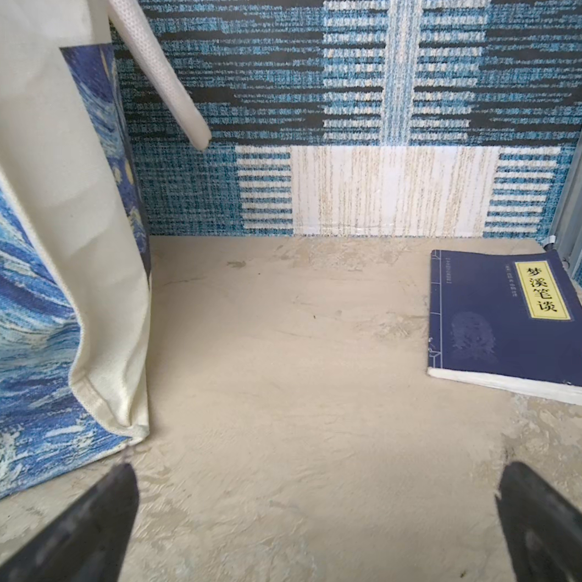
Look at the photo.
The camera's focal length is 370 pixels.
What distance is the flat dark-blue book from the robot's fingertips?
=> approx. 28.2cm
